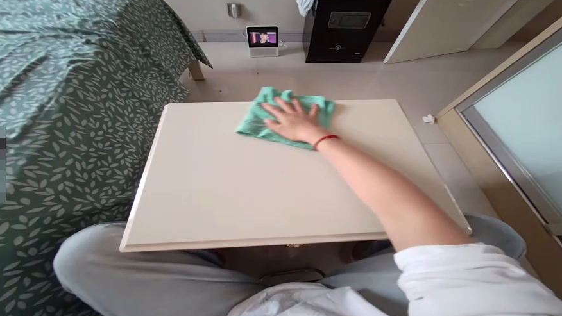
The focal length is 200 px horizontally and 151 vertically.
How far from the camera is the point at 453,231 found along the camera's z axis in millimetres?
208

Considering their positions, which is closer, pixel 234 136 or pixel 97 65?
pixel 234 136

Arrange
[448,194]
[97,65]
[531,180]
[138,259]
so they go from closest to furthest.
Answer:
[138,259] < [448,194] < [97,65] < [531,180]

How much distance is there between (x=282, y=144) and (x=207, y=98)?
3.823 ft

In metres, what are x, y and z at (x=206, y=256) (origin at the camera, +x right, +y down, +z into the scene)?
(-0.162, 0.284, 0.402)

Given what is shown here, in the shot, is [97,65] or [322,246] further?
[322,246]

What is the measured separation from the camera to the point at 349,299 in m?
0.30

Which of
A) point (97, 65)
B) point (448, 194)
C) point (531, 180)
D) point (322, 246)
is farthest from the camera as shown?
point (531, 180)

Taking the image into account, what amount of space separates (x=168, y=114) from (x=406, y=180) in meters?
0.47

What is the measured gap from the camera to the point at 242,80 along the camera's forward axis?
1373 mm

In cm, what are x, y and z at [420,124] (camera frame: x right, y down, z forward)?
(91.9, -28.8, 136.5)

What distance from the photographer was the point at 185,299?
0.29 metres

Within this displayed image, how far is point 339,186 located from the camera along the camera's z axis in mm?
358

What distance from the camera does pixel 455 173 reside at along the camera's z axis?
1.17 metres

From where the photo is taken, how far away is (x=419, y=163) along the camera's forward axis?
0.39 meters

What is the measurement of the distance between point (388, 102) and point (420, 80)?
1699mm

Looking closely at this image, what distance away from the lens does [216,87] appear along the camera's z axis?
1294mm

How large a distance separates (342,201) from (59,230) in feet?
1.73

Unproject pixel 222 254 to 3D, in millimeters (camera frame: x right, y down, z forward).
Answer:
(-205, 448, 650)

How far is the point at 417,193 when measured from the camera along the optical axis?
0.778ft

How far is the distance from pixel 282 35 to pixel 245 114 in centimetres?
160.7

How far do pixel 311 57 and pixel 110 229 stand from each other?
1637 millimetres
